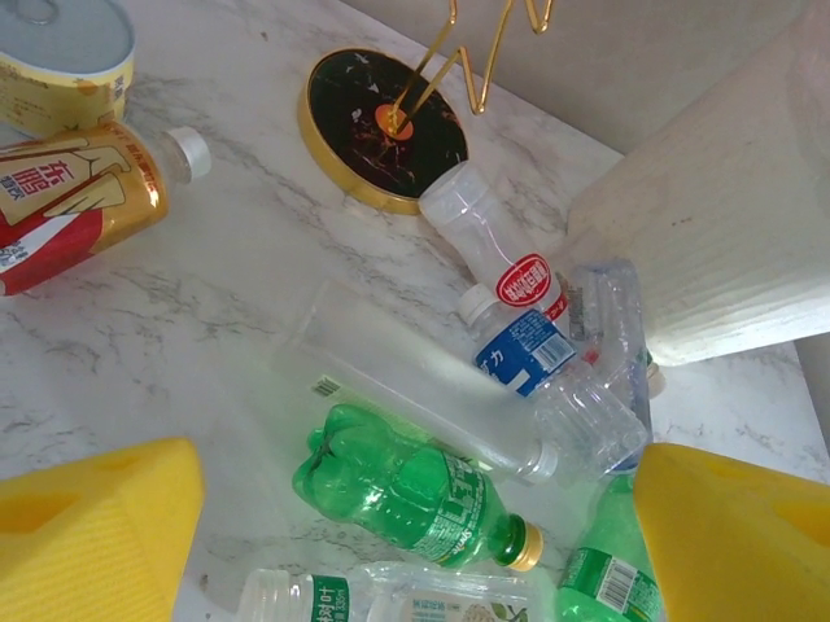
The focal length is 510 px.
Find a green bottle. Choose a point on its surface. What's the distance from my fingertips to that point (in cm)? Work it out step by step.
Where the fingertips would meet: pixel (418, 467), depth ≈ 9.5 cm
Green bottle: pixel (415, 486), depth ≈ 27.7 cm
Ahead = object depth − fingertip depth = 27.7 − 9.5 = 18.2 cm
Right of the fingertips ≈ 0.0 cm
Down from the fingertips ≈ 6.8 cm
Straight-line distance = √(ahead² + right² + down²) = √(18.2² + 0.0² + 6.8²) = 19.4 cm
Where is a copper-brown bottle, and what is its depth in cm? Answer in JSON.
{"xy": [78, 201], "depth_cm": 24.4}
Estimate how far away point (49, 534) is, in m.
0.061
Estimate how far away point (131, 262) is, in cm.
29.9
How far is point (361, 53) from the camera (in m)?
0.438
